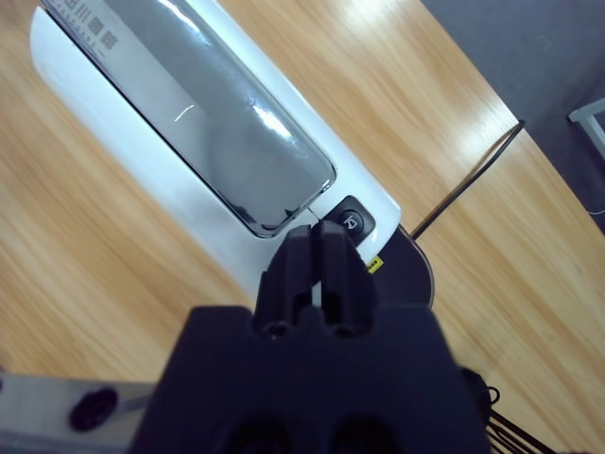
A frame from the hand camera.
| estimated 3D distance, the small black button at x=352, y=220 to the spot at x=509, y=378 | 413 millimetres |
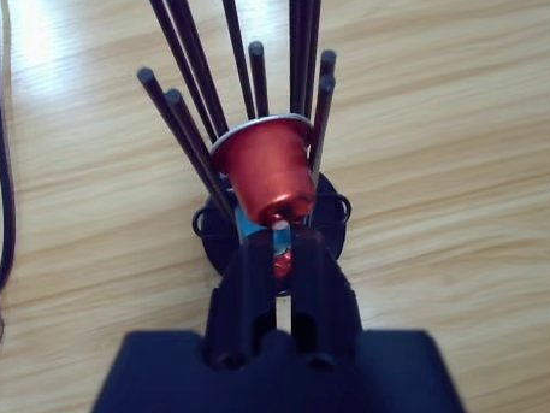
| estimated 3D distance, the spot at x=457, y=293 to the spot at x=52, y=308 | 303 millimetres |
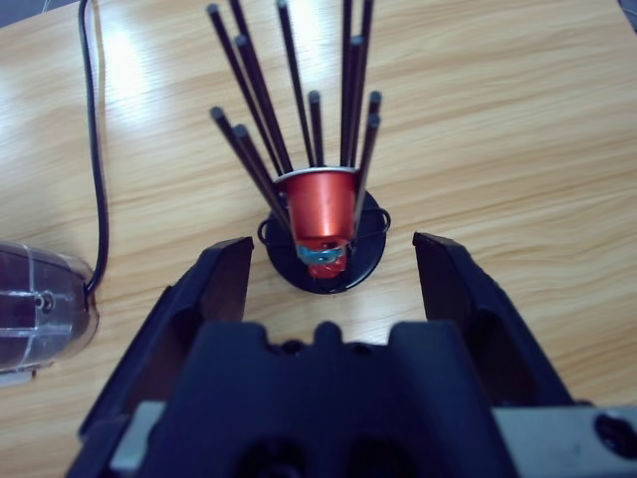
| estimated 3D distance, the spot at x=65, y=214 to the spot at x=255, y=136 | 198 millimetres |
